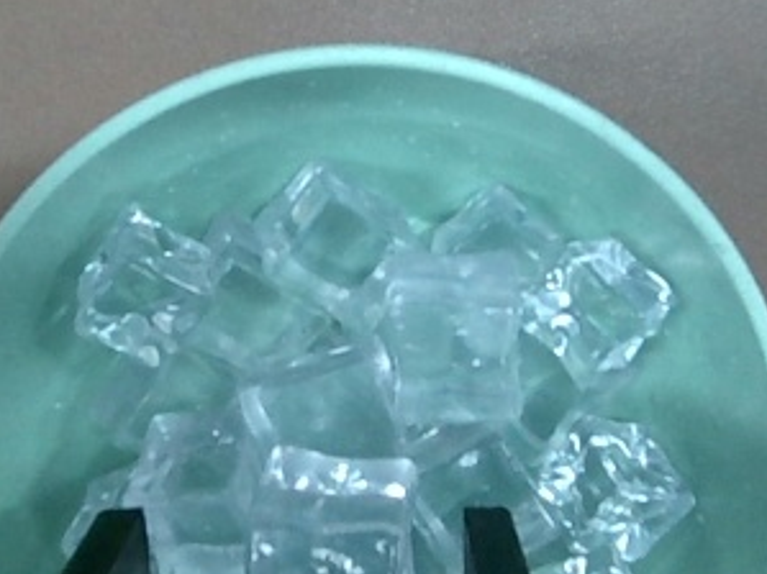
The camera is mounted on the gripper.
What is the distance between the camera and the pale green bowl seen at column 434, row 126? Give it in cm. Around 16.5 centimeters.
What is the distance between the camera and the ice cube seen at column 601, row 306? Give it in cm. Around 16.8 centimeters.
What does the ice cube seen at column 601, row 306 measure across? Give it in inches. It measures about 0.8 inches.
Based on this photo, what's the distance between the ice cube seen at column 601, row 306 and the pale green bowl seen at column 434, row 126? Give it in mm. 41 millimeters or so.
